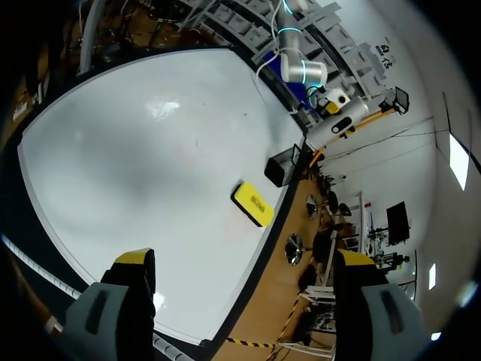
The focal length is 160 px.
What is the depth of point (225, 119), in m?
0.399
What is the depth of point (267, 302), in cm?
121.5
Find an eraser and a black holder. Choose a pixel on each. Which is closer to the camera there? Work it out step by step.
Eraser: at (253, 203), depth ≈ 34.5 cm
Black holder: at (282, 166), depth ≈ 41.8 cm
Depths: 34.5 < 41.8
Answer: eraser
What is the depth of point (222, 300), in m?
0.253
